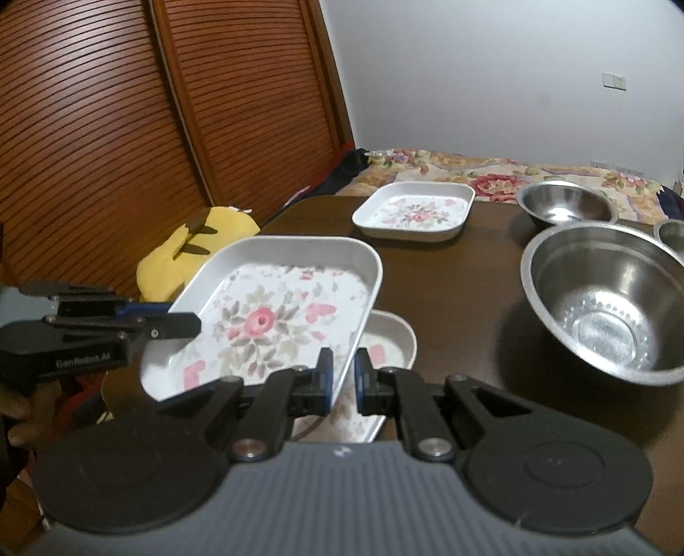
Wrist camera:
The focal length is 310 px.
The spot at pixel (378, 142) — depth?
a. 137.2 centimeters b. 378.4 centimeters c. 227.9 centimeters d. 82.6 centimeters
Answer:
c. 227.9 centimeters
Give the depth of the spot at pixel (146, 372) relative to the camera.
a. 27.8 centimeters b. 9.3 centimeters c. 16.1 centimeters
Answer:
c. 16.1 centimeters
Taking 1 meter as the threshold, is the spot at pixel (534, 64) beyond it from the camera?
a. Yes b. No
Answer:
a. Yes
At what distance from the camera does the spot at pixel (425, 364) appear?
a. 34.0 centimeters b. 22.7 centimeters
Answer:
b. 22.7 centimeters
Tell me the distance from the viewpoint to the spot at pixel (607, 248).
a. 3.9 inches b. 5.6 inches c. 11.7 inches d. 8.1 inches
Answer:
d. 8.1 inches
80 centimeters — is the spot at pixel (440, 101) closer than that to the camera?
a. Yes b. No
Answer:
b. No
